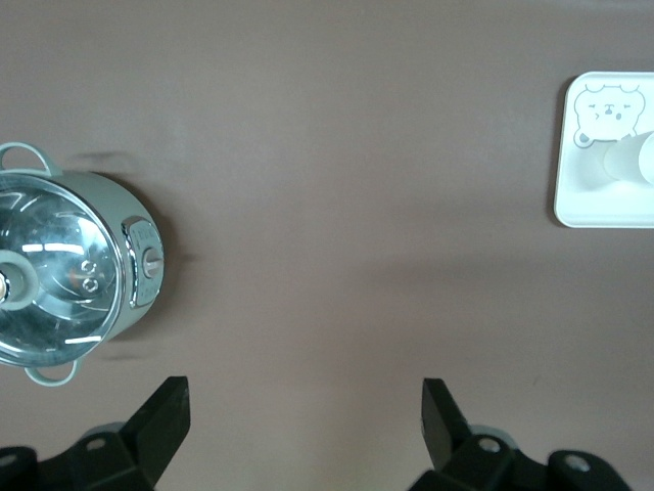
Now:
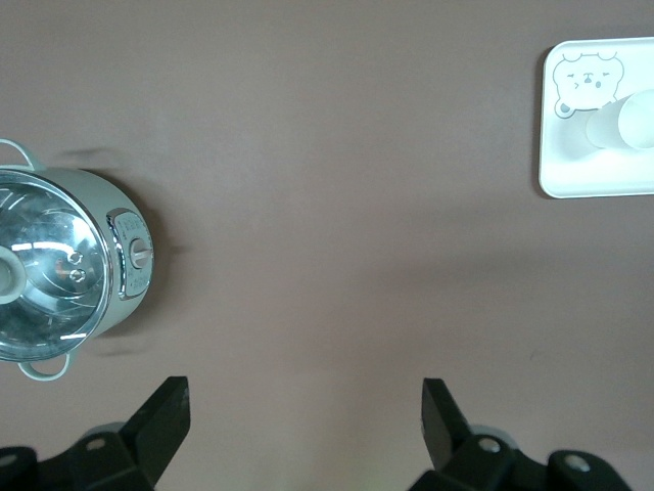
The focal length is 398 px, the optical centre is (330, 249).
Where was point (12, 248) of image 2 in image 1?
[23, 249]
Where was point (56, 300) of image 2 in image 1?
[67, 304]
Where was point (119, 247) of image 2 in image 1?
[131, 254]
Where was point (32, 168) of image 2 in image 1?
[49, 173]
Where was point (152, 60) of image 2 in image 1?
[173, 67]
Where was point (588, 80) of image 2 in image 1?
[608, 111]
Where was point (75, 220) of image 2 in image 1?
[87, 224]
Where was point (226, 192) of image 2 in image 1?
[240, 203]
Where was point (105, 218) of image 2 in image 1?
[120, 226]
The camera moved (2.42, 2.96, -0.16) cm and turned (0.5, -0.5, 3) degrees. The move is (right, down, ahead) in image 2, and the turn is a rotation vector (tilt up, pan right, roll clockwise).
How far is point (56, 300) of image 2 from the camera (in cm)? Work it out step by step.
In image 1: (67, 304)
Lens distortion: small
Corrected for the turn = (67, 304) rotated by (-0.5, 0.5, -3) degrees = (75, 321)
Shift in y = 321 - 300 = 21 px
Pixels from centre = 321 - 249 = 72 px
Depth = (focal length * move down - pixels from centre * move ahead) / shift = (398 * 2.96 - 72 * (-0.16)) / 21 = (1178.08 - (-11.52)) / 21 = 1189.6 / 21 = 56.6 cm
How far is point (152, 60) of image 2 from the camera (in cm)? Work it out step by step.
In image 1: (173, 67)
Lens distortion: small
Corrected for the turn = (173, 67) rotated by (-0.5, 0.5, -3) degrees = (168, 80)
Shift in y = 80 - 60 = 20 px
Pixels from centre = 80 - 249 = -169 px
Depth = (focal length * move down - pixels from centre * move ahead) / shift = (398 * 2.96 - (-169) * (-0.16)) / 20 = (1178.08 - 27.04) / 20 = 1151.04 / 20 = 57.6 cm
